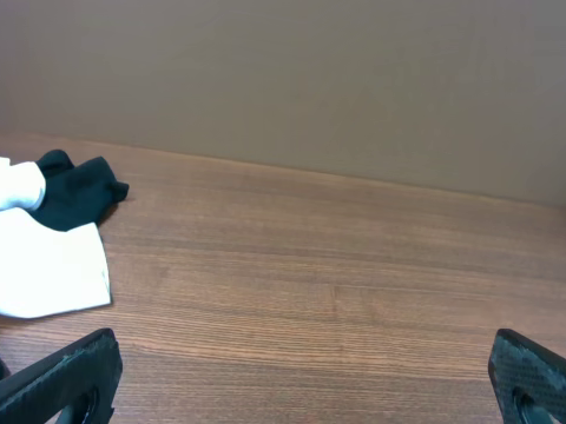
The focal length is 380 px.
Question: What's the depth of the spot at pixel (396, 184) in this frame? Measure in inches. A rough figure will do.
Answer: I'd say 25 in.

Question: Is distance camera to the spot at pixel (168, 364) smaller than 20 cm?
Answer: No.

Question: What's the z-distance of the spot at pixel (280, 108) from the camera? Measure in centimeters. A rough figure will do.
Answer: I'd say 58 cm.

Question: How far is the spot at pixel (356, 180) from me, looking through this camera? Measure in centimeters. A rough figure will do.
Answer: 62 cm or so.

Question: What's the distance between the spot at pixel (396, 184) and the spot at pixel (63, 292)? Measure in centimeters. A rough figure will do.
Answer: Estimated: 50 cm.

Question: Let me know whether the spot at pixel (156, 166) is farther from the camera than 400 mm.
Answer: Yes.

